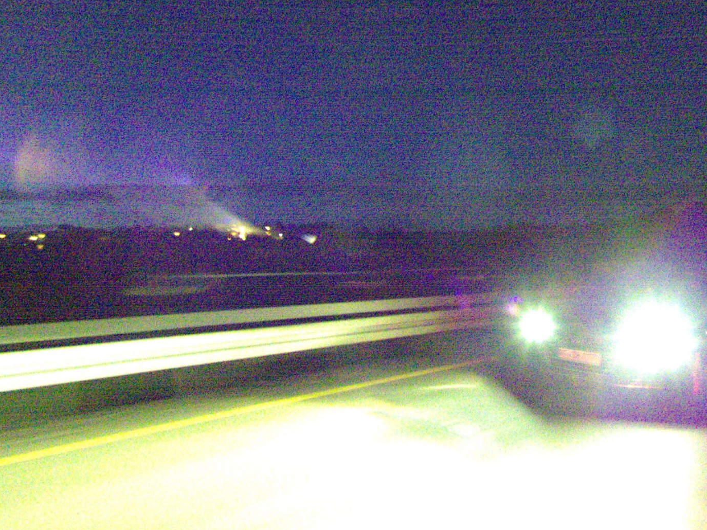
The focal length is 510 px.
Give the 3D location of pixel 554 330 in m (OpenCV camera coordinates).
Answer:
(2.40, 0.75, 6.03)

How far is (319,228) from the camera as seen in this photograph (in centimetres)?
1873

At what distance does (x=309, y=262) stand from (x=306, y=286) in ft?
2.80

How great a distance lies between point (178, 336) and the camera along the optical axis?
7156mm

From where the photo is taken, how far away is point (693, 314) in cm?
535

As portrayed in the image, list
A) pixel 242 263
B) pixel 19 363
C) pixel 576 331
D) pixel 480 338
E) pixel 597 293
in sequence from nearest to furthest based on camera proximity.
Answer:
pixel 576 331
pixel 597 293
pixel 480 338
pixel 19 363
pixel 242 263

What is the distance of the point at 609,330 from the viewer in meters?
5.41

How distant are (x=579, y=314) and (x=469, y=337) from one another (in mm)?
5302

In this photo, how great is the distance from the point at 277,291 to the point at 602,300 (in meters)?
14.1

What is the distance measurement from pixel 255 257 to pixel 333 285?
1923 cm

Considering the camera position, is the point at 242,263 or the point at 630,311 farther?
the point at 242,263

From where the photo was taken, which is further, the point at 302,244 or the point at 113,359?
the point at 113,359

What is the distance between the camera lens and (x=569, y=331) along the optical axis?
235 inches

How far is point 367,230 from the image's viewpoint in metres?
18.1

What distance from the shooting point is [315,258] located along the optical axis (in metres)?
18.7

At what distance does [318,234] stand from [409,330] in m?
14.5

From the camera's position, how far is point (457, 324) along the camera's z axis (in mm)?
7975

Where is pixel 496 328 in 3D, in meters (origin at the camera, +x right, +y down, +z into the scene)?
(2.86, 1.22, 10.10)

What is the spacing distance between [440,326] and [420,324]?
0.38 meters

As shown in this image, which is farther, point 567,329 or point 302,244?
point 302,244

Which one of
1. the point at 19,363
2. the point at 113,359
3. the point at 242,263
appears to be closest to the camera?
the point at 19,363

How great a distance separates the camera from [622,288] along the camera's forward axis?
22.9 ft

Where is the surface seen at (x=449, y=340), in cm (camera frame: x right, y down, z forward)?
(197, 150, 1047)
